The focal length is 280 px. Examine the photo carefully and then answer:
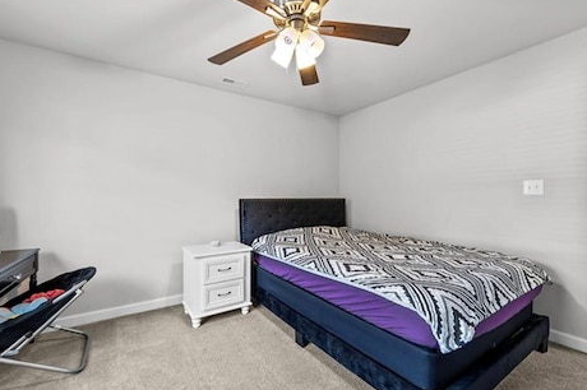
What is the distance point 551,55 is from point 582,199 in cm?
116

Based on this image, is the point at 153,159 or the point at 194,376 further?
the point at 153,159

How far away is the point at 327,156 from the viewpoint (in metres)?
4.22

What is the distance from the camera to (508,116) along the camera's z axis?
2.59 meters

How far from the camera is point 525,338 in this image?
71.6 inches

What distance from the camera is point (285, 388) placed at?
1701 mm

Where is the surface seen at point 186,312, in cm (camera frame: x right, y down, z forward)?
(-105, 116, 269)

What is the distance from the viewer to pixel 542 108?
94.7 inches

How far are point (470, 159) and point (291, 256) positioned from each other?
1.98 metres

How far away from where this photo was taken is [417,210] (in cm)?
329

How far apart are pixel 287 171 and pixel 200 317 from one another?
2.07m

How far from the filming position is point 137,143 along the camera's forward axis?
2.75 metres

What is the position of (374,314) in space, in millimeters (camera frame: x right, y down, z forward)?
(457, 690, 1619)

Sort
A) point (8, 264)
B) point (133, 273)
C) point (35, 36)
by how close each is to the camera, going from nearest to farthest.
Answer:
point (8, 264), point (35, 36), point (133, 273)

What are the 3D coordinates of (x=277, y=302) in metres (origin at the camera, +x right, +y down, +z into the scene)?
(-0.15, 0.99, 2.53)

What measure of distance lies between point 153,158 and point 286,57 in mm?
1849

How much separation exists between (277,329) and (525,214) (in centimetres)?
232

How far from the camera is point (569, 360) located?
2.07 m

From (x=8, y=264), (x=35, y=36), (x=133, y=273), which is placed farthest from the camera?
(x=133, y=273)

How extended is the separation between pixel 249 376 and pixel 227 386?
0.16 metres

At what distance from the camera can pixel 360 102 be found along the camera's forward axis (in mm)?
3750

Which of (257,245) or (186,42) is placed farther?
(257,245)
